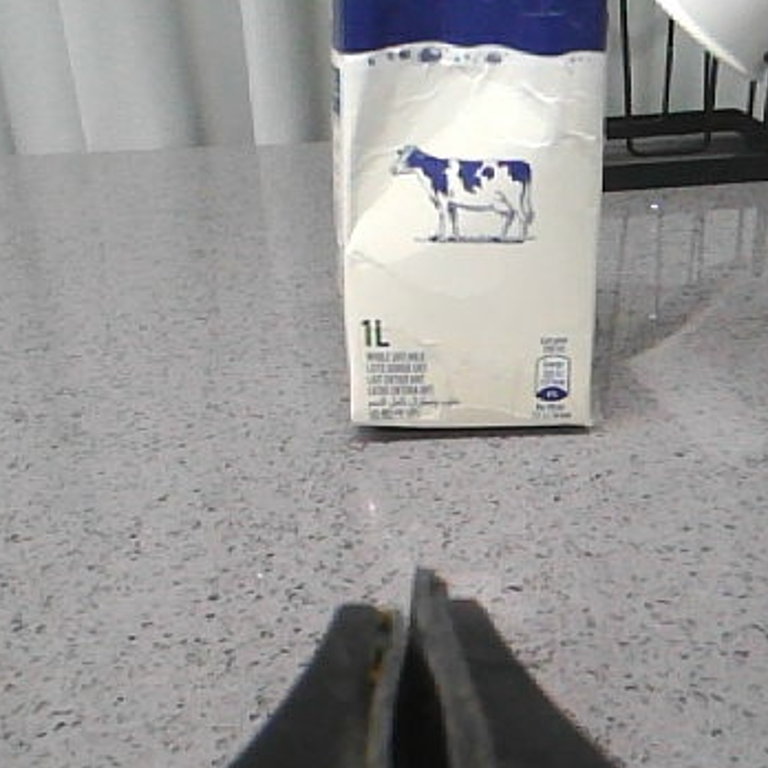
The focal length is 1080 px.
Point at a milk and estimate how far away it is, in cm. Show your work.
Pixel: (471, 47)
Endpoints: (336, 185), (599, 185)
Apparent span = 599 − 336 = 263 px
Physical span ≈ 7.2 cm
Depth = focal length × physical span ÷ apparent span = 1080 × 7.2 ÷ 263 = 29.6 cm
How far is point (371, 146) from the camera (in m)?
0.294
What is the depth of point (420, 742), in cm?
10.9
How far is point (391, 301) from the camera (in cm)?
31.0
